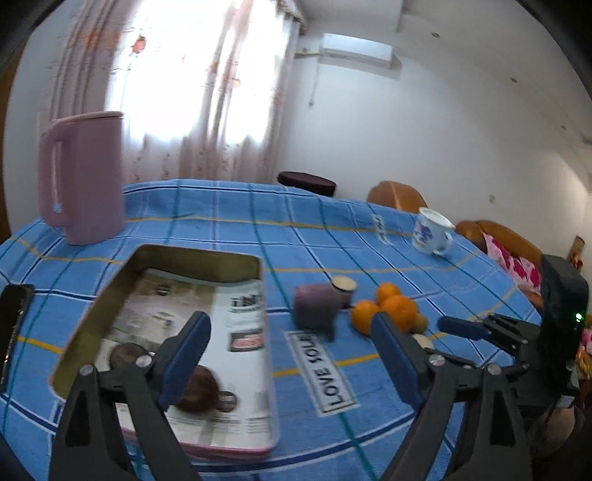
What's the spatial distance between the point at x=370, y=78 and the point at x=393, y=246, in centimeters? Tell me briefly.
~252 centimeters

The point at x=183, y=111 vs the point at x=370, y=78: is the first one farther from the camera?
no

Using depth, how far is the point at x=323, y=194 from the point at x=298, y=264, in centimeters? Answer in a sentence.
I get 191 centimeters.

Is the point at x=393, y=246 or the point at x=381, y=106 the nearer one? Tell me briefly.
The point at x=393, y=246.

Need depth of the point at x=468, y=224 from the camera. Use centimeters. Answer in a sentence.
Its depth is about 205 centimeters.

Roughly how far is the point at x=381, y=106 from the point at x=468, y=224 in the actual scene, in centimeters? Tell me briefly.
Estimated: 172 centimeters.

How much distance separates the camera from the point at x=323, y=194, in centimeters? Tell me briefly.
Somewhere near 213 centimeters.

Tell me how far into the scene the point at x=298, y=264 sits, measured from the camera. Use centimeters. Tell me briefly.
Maybe 34 centimeters.

